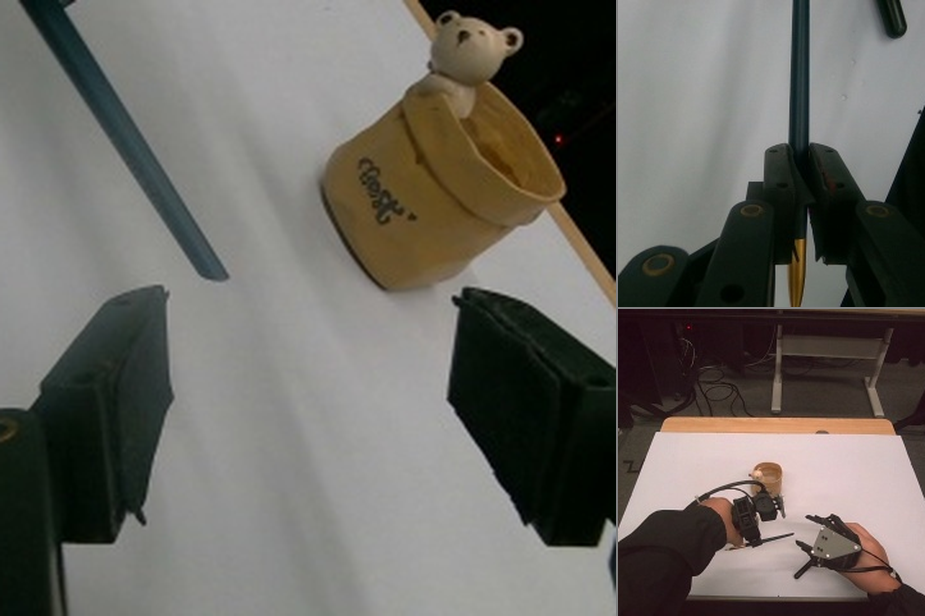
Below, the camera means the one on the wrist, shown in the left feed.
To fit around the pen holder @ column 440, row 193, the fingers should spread 3.9 in.
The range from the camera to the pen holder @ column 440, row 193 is 8.9 in.
